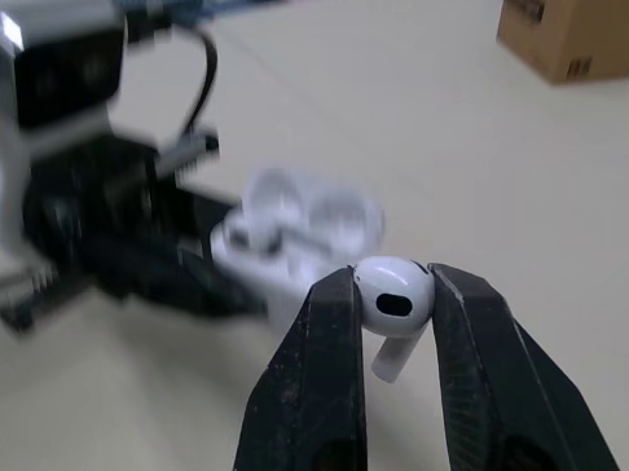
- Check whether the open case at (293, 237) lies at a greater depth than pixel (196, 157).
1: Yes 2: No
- 2
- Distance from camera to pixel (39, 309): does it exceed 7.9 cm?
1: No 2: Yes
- 2
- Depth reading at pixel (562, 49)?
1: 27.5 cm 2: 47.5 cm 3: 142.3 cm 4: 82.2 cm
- 2
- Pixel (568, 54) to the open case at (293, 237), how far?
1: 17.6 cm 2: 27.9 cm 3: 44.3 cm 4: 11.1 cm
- 3
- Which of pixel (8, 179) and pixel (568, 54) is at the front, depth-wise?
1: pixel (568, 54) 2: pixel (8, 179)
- 2
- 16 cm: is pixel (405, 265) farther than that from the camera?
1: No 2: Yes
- 1
